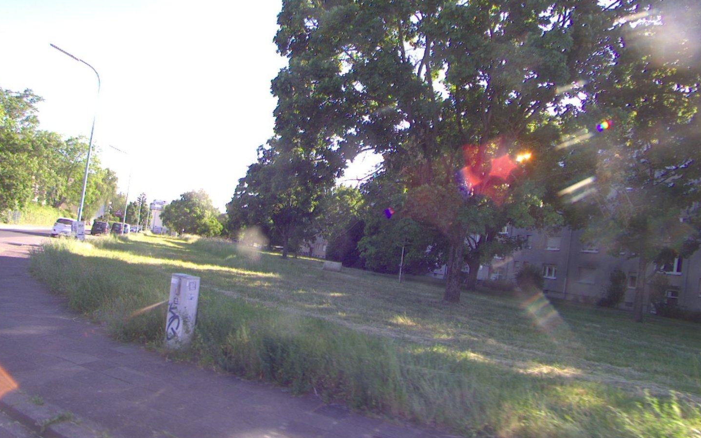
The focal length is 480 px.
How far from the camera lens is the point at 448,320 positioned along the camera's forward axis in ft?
40.1

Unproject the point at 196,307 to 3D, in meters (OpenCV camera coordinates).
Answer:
(-1.92, 1.06, 5.76)

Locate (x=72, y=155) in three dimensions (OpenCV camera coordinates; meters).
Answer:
(-41.81, -9.28, 69.23)

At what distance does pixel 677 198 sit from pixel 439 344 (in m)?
20.0

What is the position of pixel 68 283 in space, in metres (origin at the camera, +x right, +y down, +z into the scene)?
(-4.72, 1.03, 7.58)

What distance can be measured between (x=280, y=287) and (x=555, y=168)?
10.9 metres

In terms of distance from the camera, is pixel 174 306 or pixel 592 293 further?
pixel 592 293

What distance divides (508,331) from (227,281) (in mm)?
8224

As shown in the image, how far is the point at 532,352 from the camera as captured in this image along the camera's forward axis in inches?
343

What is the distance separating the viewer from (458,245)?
1834 cm

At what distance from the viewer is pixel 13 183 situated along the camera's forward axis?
45964mm

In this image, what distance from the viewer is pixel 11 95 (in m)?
43.7

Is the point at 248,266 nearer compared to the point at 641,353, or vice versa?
the point at 641,353

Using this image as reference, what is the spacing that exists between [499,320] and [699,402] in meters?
7.98

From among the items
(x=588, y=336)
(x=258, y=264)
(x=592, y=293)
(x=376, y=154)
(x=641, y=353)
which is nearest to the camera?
(x=641, y=353)

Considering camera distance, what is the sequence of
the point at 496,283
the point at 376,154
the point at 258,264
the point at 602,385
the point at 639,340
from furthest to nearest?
the point at 496,283, the point at 258,264, the point at 376,154, the point at 639,340, the point at 602,385

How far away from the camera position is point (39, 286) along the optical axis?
30.4 ft

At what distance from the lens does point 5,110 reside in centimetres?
4543

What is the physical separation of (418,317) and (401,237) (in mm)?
2848

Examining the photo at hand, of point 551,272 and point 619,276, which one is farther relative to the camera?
point 551,272

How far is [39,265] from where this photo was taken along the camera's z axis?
37.2 feet

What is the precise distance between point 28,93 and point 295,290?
4713 cm

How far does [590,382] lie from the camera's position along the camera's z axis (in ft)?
21.2
